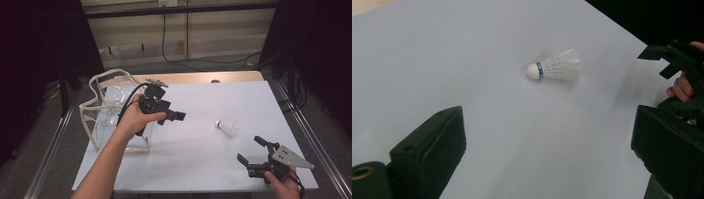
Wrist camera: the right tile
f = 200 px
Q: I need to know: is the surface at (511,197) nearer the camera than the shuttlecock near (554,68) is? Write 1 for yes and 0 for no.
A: 1
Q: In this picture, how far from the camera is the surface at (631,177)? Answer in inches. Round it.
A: The camera is 12 inches from the surface at (631,177).
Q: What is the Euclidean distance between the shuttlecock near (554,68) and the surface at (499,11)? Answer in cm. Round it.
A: roughly 17 centimetres
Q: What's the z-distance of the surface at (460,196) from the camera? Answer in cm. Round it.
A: 23 centimetres, roughly.
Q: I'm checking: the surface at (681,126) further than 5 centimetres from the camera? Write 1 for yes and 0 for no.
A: 1
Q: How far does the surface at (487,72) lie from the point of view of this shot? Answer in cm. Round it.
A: The surface at (487,72) sits about 32 centimetres away.
